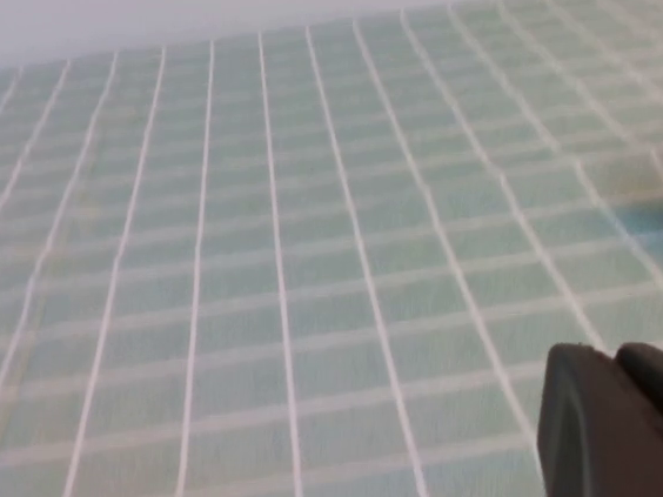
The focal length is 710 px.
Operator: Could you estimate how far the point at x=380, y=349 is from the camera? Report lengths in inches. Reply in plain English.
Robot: 13.0 in.
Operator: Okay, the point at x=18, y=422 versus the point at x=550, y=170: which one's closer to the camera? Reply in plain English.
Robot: The point at x=18, y=422, by the look of it.
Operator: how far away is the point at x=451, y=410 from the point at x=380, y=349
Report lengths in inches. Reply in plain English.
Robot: Somewhere around 1.9 in.
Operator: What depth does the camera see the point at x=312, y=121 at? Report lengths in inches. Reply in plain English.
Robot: Close to 20.9 in.
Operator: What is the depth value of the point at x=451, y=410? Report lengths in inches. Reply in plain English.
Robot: 11.7 in from the camera.
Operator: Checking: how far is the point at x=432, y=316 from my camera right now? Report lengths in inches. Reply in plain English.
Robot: Roughly 13.6 in from the viewpoint.
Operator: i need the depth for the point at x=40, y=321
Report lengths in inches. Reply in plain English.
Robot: Estimated at 14.9 in.
